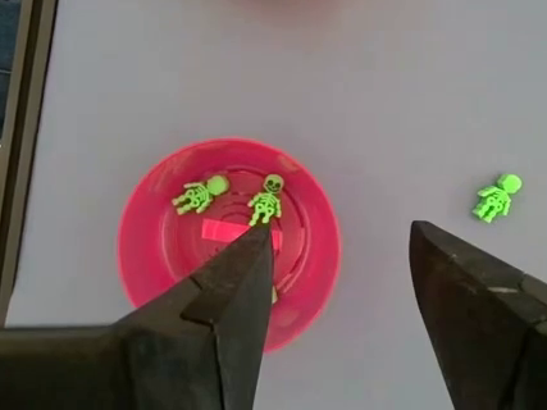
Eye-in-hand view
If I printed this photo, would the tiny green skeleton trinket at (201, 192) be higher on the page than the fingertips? yes
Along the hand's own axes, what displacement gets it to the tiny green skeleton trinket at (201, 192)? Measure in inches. 2.7 left / 1.6 down / 5.2 forward
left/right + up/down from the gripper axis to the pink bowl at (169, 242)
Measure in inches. 3.6 left / 2.8 down
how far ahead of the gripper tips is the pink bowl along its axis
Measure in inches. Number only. 5.1
